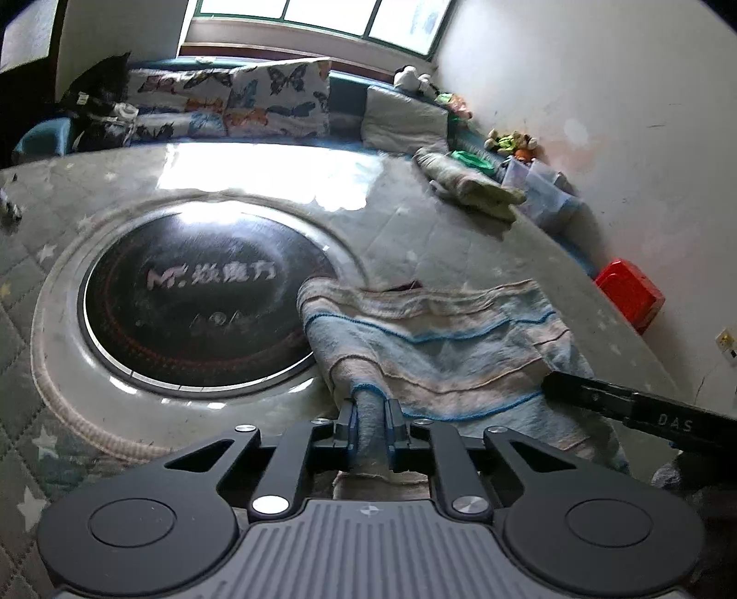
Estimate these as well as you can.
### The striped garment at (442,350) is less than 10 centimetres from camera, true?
nope

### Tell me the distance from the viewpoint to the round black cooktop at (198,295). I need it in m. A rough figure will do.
0.25

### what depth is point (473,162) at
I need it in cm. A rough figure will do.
185

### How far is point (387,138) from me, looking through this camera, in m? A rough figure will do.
1.85

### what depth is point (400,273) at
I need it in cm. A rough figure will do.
35

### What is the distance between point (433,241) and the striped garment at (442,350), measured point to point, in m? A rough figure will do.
0.23

